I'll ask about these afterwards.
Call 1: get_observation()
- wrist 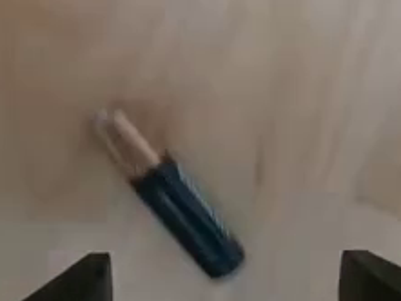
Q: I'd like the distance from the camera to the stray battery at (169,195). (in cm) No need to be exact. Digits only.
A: 12
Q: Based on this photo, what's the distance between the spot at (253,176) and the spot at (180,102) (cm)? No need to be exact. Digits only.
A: 2
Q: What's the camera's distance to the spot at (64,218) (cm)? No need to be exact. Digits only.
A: 12
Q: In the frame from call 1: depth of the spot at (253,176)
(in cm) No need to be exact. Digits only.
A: 13
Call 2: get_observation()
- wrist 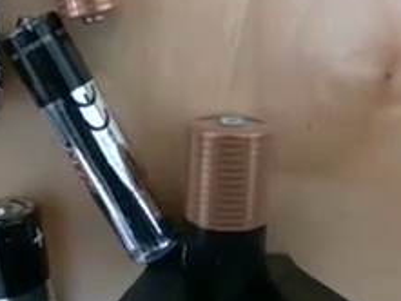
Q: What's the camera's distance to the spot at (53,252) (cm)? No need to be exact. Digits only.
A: 10
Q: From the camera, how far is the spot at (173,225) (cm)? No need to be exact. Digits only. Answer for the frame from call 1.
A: 12
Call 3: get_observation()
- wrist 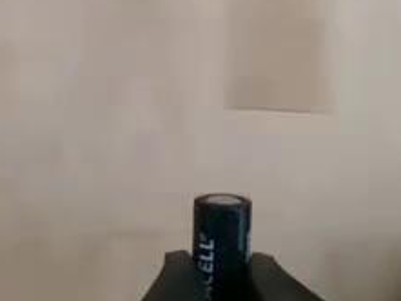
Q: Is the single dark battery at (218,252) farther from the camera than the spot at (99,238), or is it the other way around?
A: spot at (99,238)
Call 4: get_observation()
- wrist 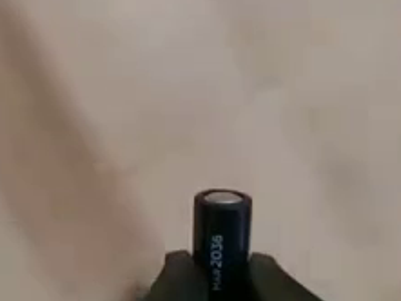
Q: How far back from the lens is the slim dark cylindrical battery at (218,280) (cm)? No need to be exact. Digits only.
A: 10
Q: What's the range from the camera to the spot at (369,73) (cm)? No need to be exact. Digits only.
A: 16
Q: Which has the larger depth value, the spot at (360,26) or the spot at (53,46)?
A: spot at (360,26)
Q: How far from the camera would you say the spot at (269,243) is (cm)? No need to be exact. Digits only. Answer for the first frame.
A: 13
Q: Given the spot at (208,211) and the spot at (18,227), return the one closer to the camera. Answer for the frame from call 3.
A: spot at (208,211)
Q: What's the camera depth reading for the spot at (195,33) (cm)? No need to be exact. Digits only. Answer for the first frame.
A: 12
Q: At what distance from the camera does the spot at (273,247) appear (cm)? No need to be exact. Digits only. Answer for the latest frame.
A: 16
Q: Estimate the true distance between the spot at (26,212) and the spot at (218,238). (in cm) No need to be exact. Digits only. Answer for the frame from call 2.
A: 3
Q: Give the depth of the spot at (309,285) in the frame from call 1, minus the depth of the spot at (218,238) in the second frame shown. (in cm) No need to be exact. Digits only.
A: 5
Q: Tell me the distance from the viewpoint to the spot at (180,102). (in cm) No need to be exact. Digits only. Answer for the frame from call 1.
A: 12
